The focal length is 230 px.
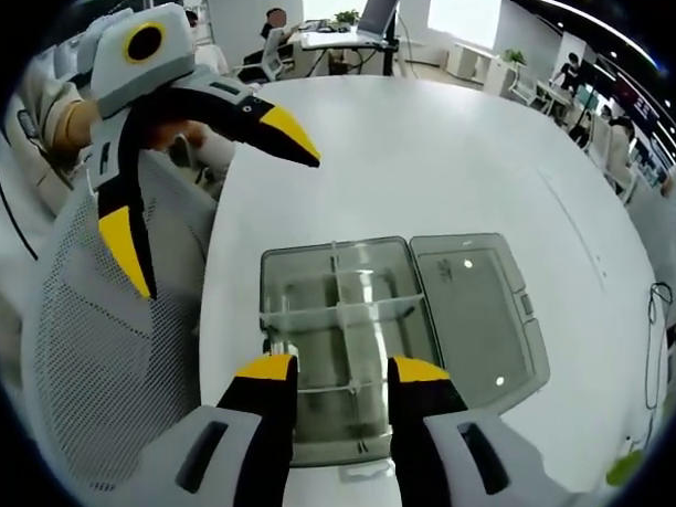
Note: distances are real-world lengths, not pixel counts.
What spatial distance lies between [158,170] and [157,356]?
197mm

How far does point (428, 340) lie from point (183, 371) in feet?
0.756

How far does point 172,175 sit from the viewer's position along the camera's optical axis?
8.35 inches

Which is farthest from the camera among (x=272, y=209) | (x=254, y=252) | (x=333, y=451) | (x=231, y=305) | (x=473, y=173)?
(x=473, y=173)

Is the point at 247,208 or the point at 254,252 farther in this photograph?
the point at 247,208

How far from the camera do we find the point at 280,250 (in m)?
0.180

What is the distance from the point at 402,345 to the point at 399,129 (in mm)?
349

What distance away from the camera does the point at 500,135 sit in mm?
387

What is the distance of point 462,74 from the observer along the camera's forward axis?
2797mm

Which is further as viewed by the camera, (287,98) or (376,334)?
(287,98)

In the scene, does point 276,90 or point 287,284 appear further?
point 276,90

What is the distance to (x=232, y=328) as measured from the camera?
0.192 m

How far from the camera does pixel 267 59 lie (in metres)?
1.547

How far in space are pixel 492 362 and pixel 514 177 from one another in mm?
328

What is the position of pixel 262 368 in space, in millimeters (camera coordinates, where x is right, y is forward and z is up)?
(-35, 94, -52)

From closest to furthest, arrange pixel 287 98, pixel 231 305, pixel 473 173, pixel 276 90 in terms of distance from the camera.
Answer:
pixel 231 305
pixel 473 173
pixel 287 98
pixel 276 90

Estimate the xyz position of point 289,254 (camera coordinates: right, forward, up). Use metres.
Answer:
(-0.037, 0.180, -0.001)

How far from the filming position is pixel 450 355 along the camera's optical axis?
149 millimetres

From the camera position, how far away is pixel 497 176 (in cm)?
30.3

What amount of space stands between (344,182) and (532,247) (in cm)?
26.9

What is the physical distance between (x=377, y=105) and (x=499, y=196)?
1.017 ft

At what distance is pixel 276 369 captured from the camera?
95 mm

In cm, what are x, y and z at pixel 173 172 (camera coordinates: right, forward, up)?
(-19.3, 21.4, 9.4)
